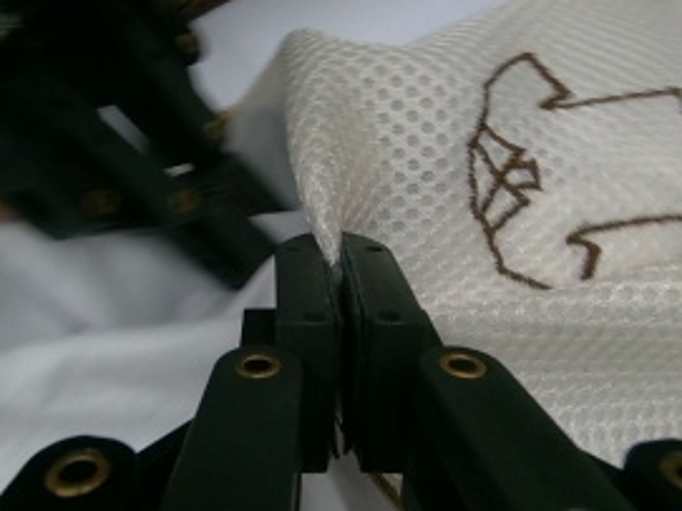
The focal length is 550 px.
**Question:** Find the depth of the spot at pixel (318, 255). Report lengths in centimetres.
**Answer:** 11 centimetres

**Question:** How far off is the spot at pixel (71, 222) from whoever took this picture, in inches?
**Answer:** 4 inches

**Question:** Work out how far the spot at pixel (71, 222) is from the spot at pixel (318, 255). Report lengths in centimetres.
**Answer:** 5 centimetres

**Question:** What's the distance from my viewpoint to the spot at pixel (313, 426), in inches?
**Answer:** 3 inches

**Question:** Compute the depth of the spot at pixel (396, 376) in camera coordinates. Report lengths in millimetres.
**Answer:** 80 millimetres

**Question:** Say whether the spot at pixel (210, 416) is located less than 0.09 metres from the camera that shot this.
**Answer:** yes

